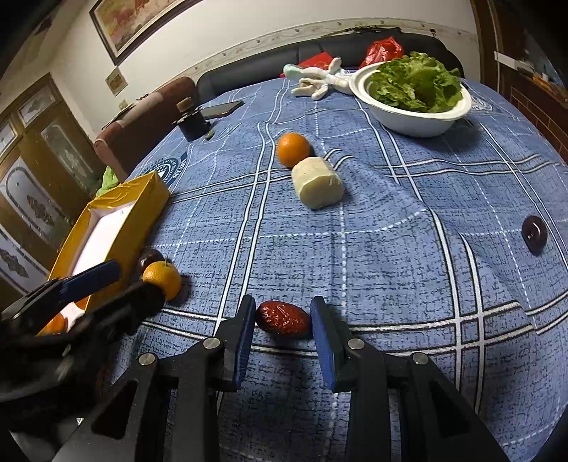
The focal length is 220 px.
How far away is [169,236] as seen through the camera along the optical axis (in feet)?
0.71

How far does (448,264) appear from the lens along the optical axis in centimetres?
9.9

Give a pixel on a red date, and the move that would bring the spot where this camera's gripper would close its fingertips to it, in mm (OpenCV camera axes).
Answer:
[283,318], offset (0, 2, -19)

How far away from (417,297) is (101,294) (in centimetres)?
25.9

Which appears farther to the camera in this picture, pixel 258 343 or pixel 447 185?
pixel 447 185

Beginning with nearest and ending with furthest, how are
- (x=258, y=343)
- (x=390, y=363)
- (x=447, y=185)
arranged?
(x=390, y=363), (x=258, y=343), (x=447, y=185)

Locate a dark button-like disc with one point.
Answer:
(534, 234)

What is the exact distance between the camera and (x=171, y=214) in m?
0.24

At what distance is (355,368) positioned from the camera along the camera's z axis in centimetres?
6.7

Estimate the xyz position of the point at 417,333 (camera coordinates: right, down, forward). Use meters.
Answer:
(0.076, 0.049, 0.097)

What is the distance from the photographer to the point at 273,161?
0.23m

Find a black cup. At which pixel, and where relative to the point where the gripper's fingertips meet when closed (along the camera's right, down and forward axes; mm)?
(193, 124), offset (-179, -284, 244)

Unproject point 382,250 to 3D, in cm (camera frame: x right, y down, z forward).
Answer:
(6.8, 0.4, 13.4)

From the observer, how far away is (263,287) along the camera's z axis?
5.76 inches

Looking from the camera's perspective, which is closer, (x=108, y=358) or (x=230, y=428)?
(x=230, y=428)

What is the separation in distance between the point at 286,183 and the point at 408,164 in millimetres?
121

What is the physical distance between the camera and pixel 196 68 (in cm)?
126.9

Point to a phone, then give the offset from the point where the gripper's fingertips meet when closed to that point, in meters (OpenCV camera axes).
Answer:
[222, 109], offset (-0.143, -0.370, 0.318)

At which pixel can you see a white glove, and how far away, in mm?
[315, 80], 331 mm

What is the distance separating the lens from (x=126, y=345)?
0.486 feet

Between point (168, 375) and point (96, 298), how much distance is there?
16.0 cm

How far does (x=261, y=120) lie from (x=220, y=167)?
5.27 inches
